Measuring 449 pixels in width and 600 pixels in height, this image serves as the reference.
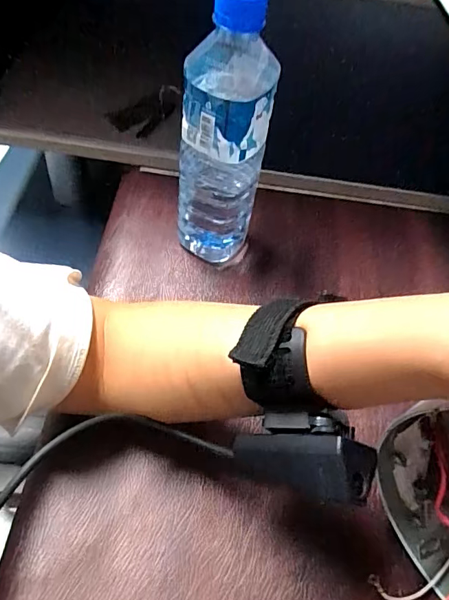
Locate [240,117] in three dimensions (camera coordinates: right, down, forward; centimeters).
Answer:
(1.0, -12.4, 31.8)

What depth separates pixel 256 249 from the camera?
0.459 m

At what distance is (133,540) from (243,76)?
1.107ft

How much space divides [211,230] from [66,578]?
0.298m

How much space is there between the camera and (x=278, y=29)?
387 mm

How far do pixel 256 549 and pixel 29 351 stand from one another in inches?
7.69

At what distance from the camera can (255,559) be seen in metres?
0.289

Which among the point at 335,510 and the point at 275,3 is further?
the point at 275,3

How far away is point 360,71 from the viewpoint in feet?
1.352

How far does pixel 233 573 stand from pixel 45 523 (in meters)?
0.128

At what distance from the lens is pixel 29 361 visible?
0.802ft

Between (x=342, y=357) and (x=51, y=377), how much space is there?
163mm

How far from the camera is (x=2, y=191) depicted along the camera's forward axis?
0.657 m

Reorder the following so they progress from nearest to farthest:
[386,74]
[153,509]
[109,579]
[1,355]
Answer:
[1,355], [109,579], [153,509], [386,74]

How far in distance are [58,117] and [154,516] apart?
1.563ft

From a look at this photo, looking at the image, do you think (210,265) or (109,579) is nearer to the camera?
(109,579)

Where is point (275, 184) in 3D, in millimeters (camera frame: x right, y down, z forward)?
(55, -124, 503)

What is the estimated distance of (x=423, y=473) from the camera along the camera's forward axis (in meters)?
0.294

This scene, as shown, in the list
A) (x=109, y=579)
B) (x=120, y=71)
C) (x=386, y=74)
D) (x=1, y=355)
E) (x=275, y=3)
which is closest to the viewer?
(x=1, y=355)

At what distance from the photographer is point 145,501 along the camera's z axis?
303mm

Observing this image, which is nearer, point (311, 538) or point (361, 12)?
point (311, 538)

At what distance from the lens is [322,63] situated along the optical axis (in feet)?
1.328

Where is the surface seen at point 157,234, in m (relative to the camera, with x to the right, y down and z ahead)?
(-0.067, -0.063, 0.446)
